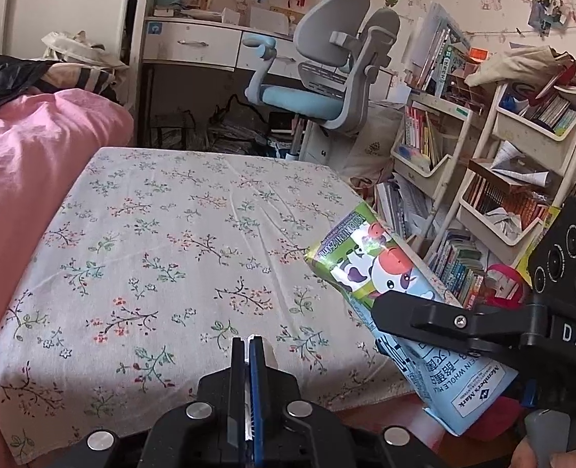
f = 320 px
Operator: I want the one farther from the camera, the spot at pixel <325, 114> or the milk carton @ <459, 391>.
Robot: The spot at pixel <325, 114>.
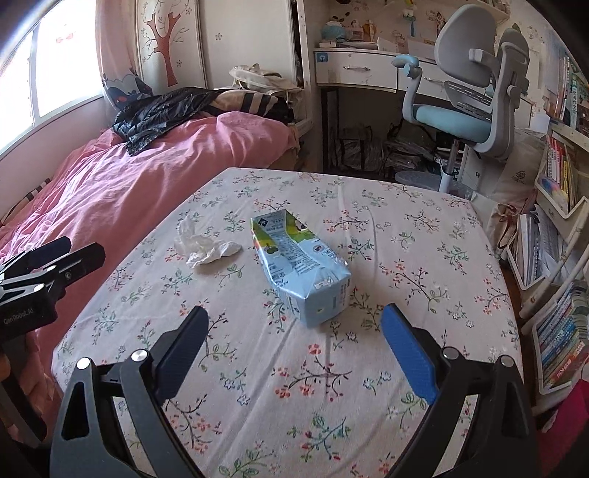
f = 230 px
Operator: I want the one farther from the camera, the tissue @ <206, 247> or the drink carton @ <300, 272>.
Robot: The tissue.
